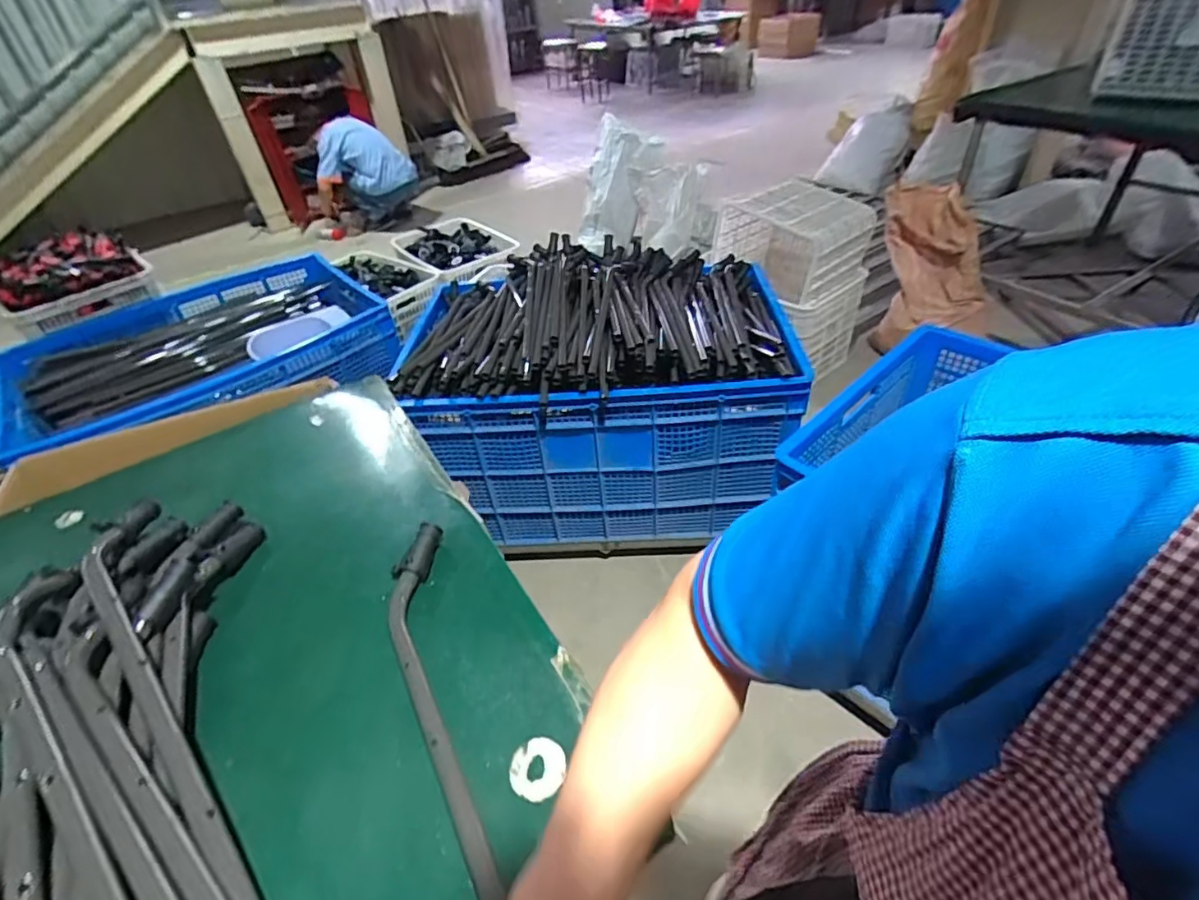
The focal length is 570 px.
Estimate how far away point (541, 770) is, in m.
0.47
